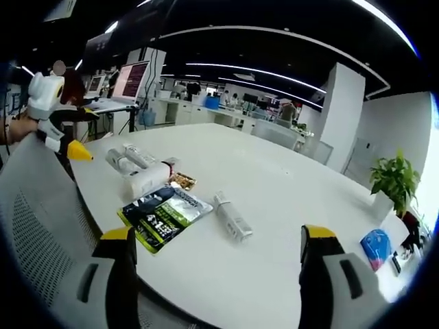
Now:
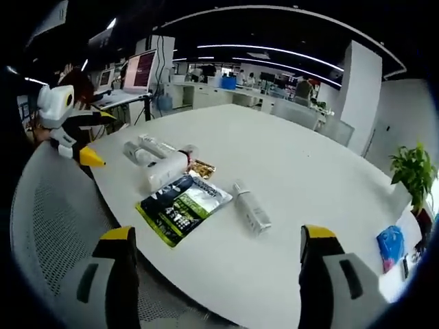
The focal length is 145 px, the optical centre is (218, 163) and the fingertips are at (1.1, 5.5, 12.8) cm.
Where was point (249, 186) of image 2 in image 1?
[229, 198]
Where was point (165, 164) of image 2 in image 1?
[148, 173]
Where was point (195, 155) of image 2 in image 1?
[177, 168]
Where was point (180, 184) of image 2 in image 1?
[161, 194]
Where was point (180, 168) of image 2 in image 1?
[162, 179]
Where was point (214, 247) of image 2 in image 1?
[196, 254]
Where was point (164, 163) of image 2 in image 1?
[147, 173]
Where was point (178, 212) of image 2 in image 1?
[160, 220]
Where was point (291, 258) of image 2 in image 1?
[274, 264]
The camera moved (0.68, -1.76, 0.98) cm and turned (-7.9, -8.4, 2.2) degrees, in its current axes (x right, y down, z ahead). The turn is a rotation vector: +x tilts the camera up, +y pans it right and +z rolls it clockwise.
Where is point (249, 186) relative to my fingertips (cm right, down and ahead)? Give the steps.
Match in image 1: (229, 198)
Lens distortion: small
Without the rotation = (229, 198) rotated by (7.9, 8.4, -2.2) degrees = (251, 177)
Shift in y = 177 - 186 = -9 px, too small to triangulate
Depth ≈ 32.8 cm
Right of the camera ≈ 7.2 cm
Down from the camera ≈ 5.1 cm
From the fingertips = (right, down, depth) - fingertips = (7.2, 5.1, 32.8) - (1.1, 5.5, 12.8) = (6.1, -0.4, 20.0) cm
Between the fingers? no
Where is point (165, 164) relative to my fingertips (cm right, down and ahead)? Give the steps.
Match in image 1: (148, 173)
Lens distortion: too large to triangulate
Depth ≈ 29.9 cm
Right of the camera ≈ -11.4 cm
Down from the camera ≈ 0.1 cm
From the fingertips = (right, down, depth) - fingertips = (-11.4, 0.1, 29.9) - (1.1, 5.5, 12.8) = (-12.5, -5.4, 17.1) cm
Between the fingers? no
